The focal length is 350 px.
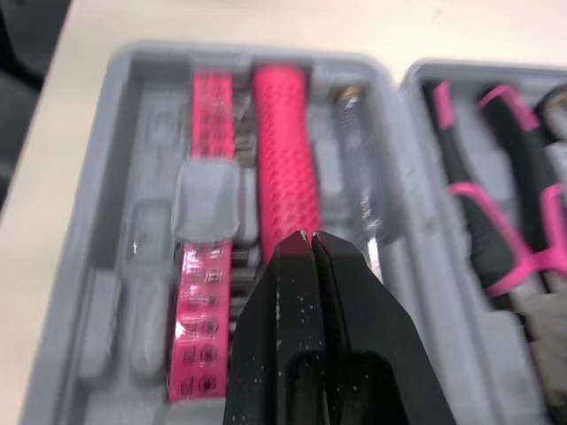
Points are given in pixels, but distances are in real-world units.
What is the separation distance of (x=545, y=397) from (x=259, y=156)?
0.408ft

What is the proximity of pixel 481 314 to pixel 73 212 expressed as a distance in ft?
0.45

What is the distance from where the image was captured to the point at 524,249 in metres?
0.12

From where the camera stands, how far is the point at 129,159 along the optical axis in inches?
5.33

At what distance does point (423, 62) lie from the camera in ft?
0.52

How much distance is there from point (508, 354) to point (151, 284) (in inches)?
4.61

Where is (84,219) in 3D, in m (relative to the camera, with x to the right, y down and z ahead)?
(-0.063, 0.001, 0.109)

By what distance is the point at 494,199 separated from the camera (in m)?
0.15

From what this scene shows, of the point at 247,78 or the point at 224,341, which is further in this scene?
the point at 247,78

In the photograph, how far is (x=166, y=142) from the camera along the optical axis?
14.8cm

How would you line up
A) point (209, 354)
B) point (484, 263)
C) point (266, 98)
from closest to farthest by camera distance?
point (209, 354)
point (484, 263)
point (266, 98)

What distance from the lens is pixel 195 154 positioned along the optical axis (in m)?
0.13

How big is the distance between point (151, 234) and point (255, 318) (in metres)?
0.08

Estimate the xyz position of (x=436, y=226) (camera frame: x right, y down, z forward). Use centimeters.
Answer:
(5.5, 0.4, 12.4)

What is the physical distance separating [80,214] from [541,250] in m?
0.16

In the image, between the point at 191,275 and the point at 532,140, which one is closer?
the point at 191,275

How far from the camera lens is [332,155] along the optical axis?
0.14 metres

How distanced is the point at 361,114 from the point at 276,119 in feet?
0.13

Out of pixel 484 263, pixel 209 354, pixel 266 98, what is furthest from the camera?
pixel 266 98

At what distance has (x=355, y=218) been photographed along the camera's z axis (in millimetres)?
135

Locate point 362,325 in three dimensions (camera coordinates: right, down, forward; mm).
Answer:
(14, 19, 60)

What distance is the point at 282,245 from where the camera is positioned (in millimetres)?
86

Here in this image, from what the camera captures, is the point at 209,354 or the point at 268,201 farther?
the point at 268,201
